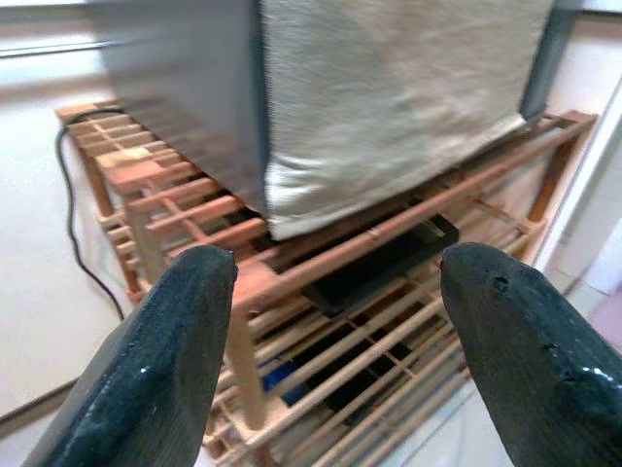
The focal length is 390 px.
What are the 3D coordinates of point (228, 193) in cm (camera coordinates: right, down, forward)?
(-8.5, -3.7, 40.6)

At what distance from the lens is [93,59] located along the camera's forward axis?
1.883ft

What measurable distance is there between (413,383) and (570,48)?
569 millimetres

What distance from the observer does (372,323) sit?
1.605ft

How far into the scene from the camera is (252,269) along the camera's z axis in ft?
0.947

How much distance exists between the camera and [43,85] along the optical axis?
1.818 feet

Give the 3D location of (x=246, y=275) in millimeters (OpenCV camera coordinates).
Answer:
(-46, 34, 283)

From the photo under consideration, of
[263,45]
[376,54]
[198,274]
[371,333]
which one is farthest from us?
[371,333]

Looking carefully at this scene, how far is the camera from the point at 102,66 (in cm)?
58.5

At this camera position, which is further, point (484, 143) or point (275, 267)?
point (484, 143)

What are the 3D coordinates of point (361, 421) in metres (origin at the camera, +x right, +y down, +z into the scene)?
(0.085, 0.325, 0.650)

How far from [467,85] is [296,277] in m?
0.229

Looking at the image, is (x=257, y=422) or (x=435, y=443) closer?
(x=257, y=422)

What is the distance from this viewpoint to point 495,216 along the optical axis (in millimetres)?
696

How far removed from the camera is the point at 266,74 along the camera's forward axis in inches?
9.56

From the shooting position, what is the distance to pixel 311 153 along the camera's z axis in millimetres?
271

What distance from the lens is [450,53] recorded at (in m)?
0.310

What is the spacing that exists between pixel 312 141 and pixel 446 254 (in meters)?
0.185

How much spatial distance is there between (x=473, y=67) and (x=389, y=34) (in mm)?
121

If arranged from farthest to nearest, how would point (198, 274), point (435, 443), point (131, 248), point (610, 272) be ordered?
point (610, 272), point (435, 443), point (131, 248), point (198, 274)

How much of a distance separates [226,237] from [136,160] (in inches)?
7.42

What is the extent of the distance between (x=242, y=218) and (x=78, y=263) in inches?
18.15

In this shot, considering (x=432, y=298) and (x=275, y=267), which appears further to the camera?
(x=432, y=298)
